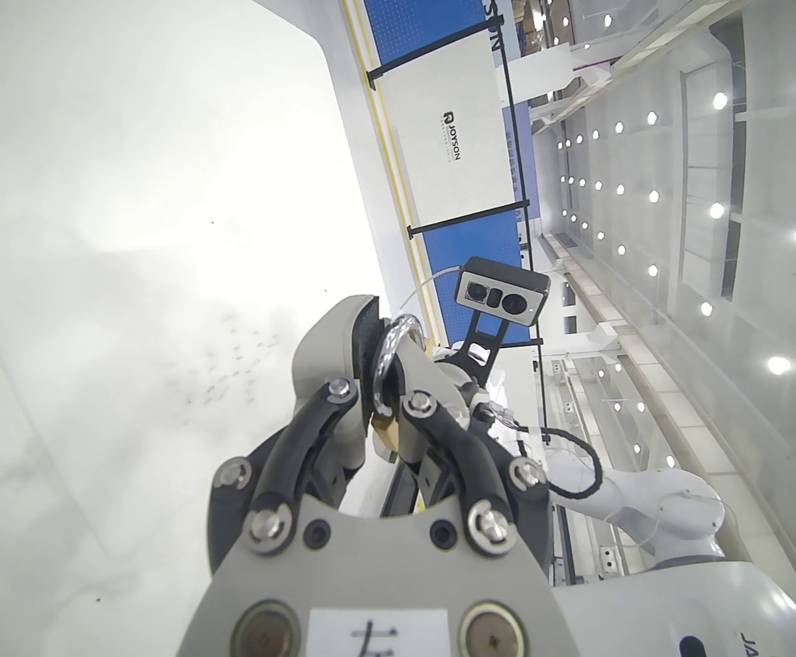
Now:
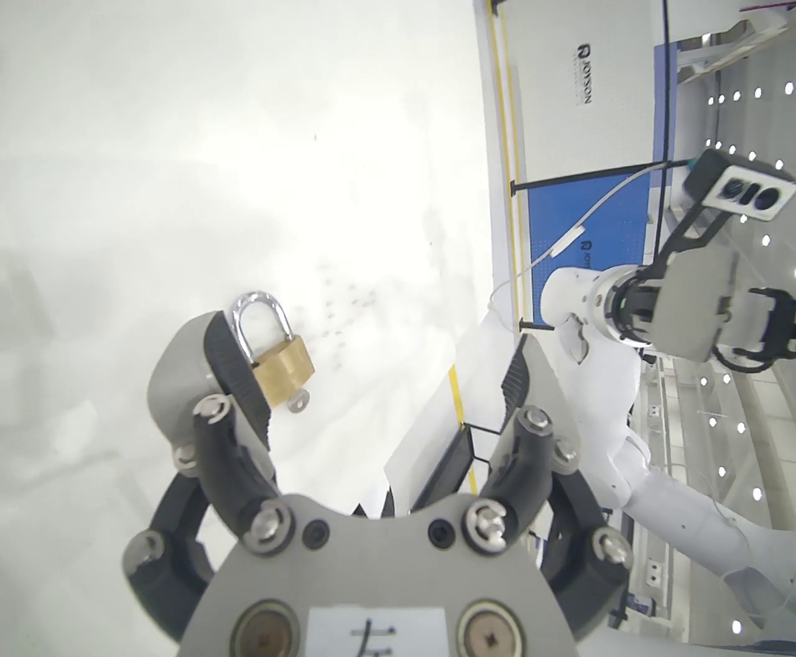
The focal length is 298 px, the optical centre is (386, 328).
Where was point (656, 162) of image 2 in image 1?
[518, 202]
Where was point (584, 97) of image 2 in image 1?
[454, 154]
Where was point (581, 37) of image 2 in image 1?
[444, 106]
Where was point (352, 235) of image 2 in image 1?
[251, 291]
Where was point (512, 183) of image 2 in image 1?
[409, 228]
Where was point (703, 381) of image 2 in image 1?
[600, 373]
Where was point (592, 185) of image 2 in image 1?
[473, 224]
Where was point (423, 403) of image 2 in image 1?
hidden
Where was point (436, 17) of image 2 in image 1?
[304, 117]
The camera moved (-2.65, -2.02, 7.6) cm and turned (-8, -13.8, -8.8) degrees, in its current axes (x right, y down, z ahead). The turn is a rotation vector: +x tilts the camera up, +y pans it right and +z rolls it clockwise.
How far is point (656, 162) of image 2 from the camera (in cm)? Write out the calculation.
In image 1: (518, 202)
Lens distortion: too large to triangulate
Estimated depth ≈ 191.2 cm
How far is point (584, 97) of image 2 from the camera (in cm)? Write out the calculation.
In image 1: (454, 154)
Lens distortion: too large to triangulate
Estimated depth ≈ 193.1 cm
